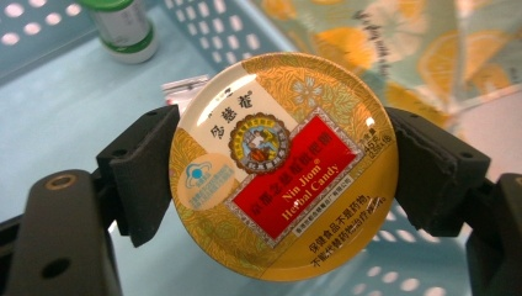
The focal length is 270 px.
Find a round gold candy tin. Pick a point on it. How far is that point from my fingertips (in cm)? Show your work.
Where the fingertips would meet: at (272, 136), depth ≈ 10.8 cm
Round gold candy tin: at (283, 167), depth ≈ 7.5 cm
Forward = object depth − fingertip depth = 7.5 − 10.8 = -3.3 cm
Right of the fingertips ≈ 0.2 cm
Down from the fingertips ≈ 1.0 cm
Straight-line distance = √(forward² + right² + down²) = √((-3.3)² + 0.2² + 1.0²) = 3.5 cm
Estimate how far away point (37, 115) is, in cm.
18.6
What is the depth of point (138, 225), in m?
0.072
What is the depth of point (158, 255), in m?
0.171
